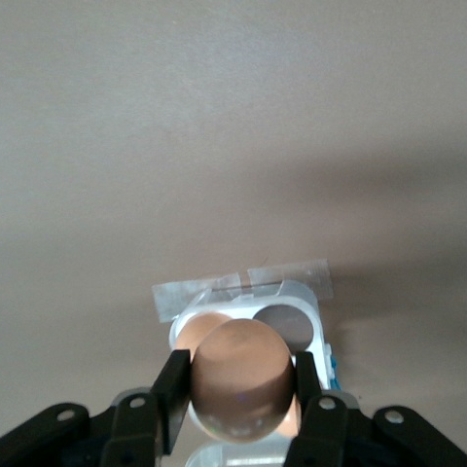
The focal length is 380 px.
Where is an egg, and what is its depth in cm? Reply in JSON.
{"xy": [241, 367], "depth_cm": 14.7}
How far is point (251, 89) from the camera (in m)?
0.23
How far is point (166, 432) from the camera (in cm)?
12.2
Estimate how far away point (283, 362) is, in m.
0.15
